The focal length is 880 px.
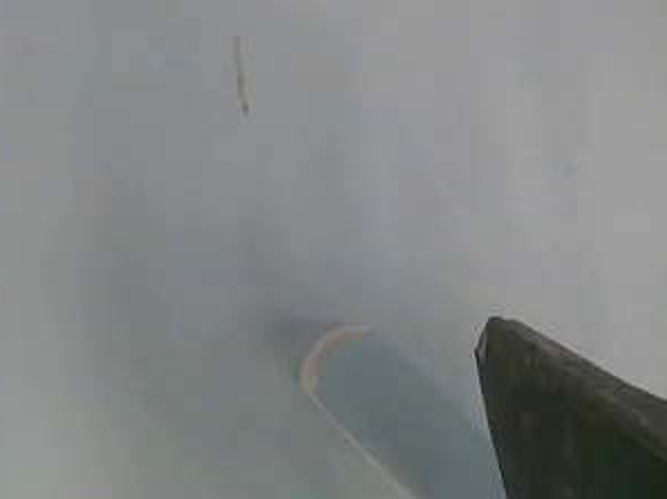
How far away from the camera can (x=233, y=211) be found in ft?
0.91

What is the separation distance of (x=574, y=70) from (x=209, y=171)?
135 mm

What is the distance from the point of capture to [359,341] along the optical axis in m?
0.28

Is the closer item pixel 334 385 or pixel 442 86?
pixel 334 385

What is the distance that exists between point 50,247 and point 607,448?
7.83 inches

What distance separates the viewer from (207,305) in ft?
0.91

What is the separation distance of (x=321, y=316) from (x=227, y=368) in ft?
0.12

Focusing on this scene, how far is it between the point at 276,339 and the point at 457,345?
6.3 cm

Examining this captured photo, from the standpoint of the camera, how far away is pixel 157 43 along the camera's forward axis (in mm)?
269

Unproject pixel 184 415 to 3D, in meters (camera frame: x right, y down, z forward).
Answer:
(-0.047, 0.052, 0.274)

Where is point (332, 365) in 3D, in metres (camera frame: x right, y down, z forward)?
(-0.001, 0.035, 0.270)

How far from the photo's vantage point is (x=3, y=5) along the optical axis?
254mm

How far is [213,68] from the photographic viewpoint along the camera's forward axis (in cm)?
27.5

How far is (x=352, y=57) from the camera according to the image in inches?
11.40

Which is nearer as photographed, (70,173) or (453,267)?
(70,173)

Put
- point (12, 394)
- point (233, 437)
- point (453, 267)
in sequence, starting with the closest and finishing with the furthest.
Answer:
point (12, 394) < point (233, 437) < point (453, 267)

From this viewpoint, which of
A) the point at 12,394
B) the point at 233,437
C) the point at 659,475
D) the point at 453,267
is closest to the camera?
the point at 659,475

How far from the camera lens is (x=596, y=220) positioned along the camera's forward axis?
0.32m

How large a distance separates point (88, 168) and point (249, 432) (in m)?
0.10

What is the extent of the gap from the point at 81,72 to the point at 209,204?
57mm

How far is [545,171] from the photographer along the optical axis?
313mm

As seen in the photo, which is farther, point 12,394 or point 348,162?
point 348,162

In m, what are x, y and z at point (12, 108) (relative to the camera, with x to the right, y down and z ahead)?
(-0.098, -0.043, 0.255)
